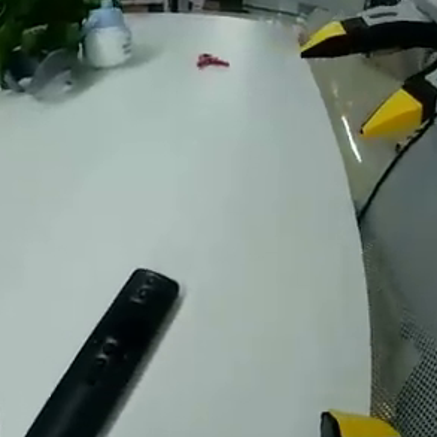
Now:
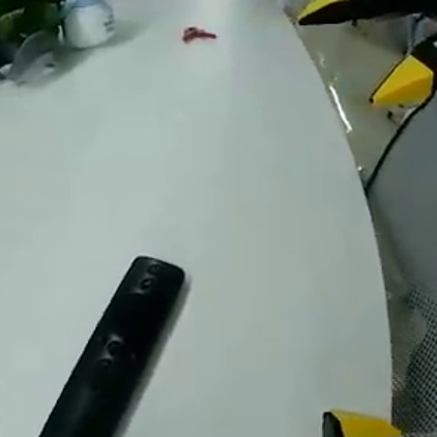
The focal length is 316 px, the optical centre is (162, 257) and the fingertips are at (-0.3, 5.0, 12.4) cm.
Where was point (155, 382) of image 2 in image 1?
[146, 383]
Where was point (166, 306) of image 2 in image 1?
[160, 314]
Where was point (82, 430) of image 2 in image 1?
[75, 420]
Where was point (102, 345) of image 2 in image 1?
[97, 346]
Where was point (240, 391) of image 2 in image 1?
[226, 395]
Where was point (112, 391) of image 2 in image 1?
[104, 387]
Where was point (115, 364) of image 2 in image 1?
[109, 363]
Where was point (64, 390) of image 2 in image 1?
[60, 383]
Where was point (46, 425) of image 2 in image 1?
[40, 415]
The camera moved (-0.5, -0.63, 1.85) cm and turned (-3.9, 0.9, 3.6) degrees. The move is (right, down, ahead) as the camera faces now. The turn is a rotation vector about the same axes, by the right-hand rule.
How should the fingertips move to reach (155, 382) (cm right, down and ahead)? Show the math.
Same point in image 1: (146, 383)
Lens distortion: small
With the camera's turn undone = (146, 383) rotated by (3.9, -0.9, -3.6) degrees = (149, 360)
Shift in y = 360 - 382 = -22 px
Pixels from centre = 360 - 257 = 103 px
Depth = (focal length · move down - pixels from centre · move ahead) / shift = (316 · (-0.63) - 103 · 1.85) / (-22) = (-199.08 - 190.55) / (-22) = -389.63 / (-22) = 17.7 cm
Right of the camera ≈ -0.4 cm
Down from the camera ≈ 7.4 cm
Offset = (right, down, depth) - fingertips = (-0.4, 7.4, 17.7) - (-0.3, 5.0, 12.4) = (-0.1, 2.4, 5.3) cm
Between the fingers? no
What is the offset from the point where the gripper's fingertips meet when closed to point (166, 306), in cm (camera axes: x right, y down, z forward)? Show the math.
Same point in image 1: (160, 314)
Lens distortion: small
With the camera's turn undone = (160, 314) rotated by (3.9, -0.9, -3.6) degrees = (158, 292)
Shift in y = 292 - 306 = -14 px
Pixels from centre = 292 - 257 = 35 px
Depth = (focal length · move down - pixels from centre · move ahead) / shift = (316 · (-0.63) - 35 · 1.85) / (-14) = (-199.08 - 64.75) / (-14) = -263.83 / (-14) = 18.8 cm
Right of the camera = (x - centre x) · depth / focal length = (166 - 162) · 18.8 / 316 = 0.2 cm
Down from the camera = (y - centre y) · depth / focal length = (306 - 257) · 18.8 / 316 = 2.9 cm
Offset = (right, down, depth) - fingertips = (0.2, 2.9, 18.8) - (-0.3, 5.0, 12.4) = (0.5, -2.1, 6.4) cm
Between the fingers? no
